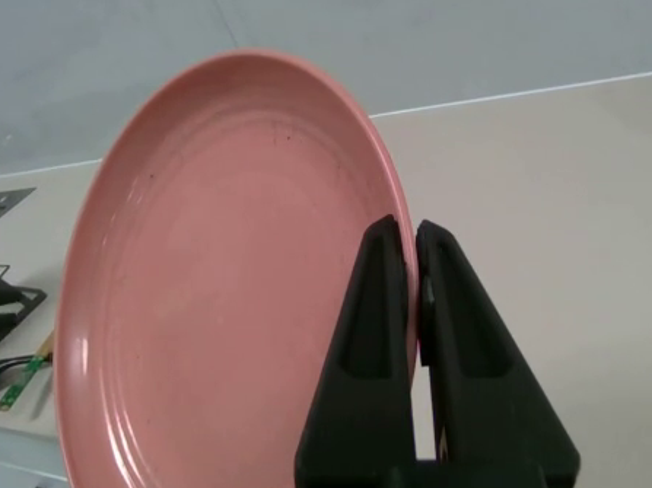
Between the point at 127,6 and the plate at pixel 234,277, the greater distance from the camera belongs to the point at 127,6.
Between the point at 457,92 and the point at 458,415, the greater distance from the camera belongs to the point at 457,92.
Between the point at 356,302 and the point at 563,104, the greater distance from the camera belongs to the point at 563,104.
